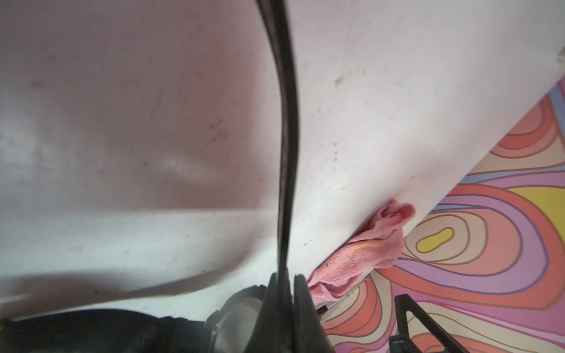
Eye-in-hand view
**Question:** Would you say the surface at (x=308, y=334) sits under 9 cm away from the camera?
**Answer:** yes

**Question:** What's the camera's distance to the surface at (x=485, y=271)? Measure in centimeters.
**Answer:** Its depth is about 42.7 cm.

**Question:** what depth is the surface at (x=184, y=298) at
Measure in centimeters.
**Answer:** 11.9 cm from the camera.

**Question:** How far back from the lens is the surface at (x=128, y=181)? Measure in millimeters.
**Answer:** Depth: 61 mm.

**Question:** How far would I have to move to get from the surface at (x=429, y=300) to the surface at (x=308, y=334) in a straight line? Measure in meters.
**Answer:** It comes to 0.611 m.

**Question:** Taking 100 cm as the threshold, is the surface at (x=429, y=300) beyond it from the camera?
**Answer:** no

